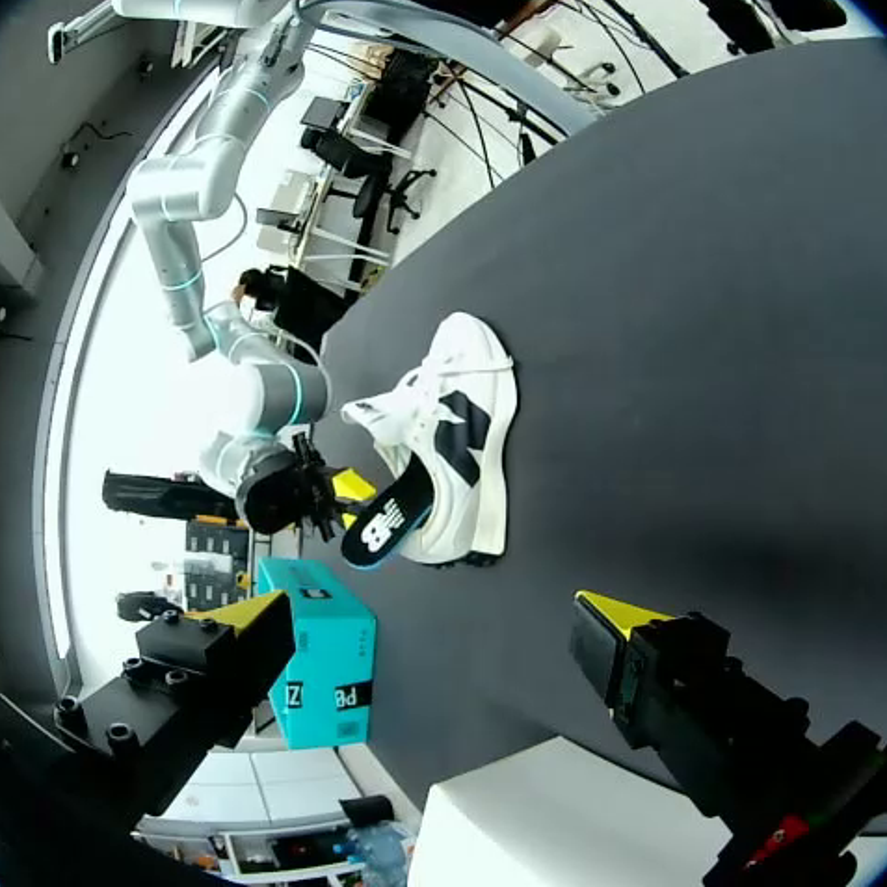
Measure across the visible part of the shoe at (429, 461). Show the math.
Actual size ≈ 23.2 cm
Opposite edges: (429, 348), (429, 564)
Apparent size = 564 - 348 = 216 px
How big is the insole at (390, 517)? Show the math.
Actual size ≈ 11.6 cm
Opposite edges: (348, 562), (429, 477)
Apparent size = sqrt((429 - 348)^2 + (562 - 477)^2) = 117 px
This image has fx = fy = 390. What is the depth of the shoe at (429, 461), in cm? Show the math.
Depth = focal length * actual size / apparent size = 390 * 23.2 / 216 = 41.9 cm
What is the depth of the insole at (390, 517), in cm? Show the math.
Depth = focal length * actual size / apparent size = 390 * 11.6 / 117 = 38.7 cm
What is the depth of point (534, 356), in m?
0.398
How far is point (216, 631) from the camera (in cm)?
6.6
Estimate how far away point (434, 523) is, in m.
0.381
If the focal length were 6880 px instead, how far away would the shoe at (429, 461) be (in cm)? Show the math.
Depth = focal length * actual size / apparent size = 6880 * 23.2 / 216 = 739.0 cm
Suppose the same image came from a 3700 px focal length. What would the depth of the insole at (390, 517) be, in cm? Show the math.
Depth = focal length * actual size / apparent size = 3700 * 11.6 / 117 = 366.8 cm
